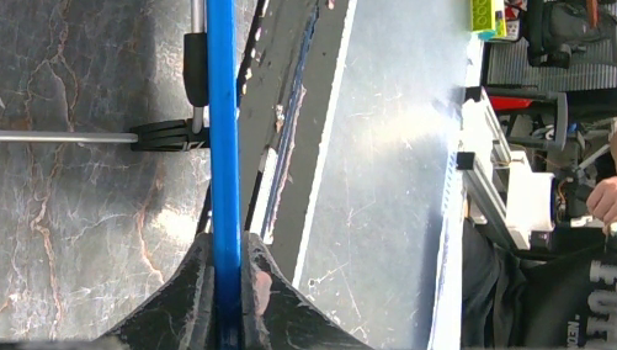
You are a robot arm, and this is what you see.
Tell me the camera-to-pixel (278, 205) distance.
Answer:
The depth of pixel (278, 205) is 41.7cm.
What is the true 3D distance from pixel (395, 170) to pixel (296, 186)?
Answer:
In the real scene, pixel (395, 170) and pixel (296, 186) are separated by 21.9cm, point to point.
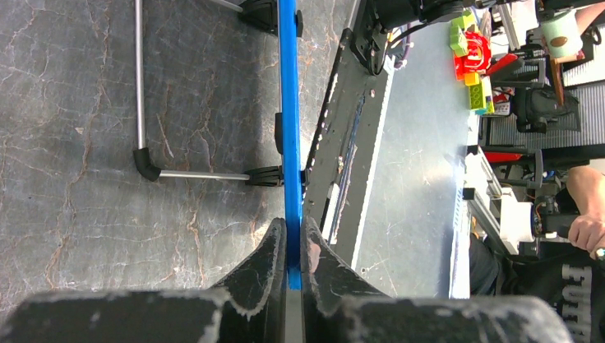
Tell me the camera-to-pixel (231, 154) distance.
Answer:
The depth of pixel (231, 154) is 31.8cm.
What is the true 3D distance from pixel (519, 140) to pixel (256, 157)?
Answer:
In the real scene, pixel (519, 140) and pixel (256, 157) are separated by 390.4cm, point to point.
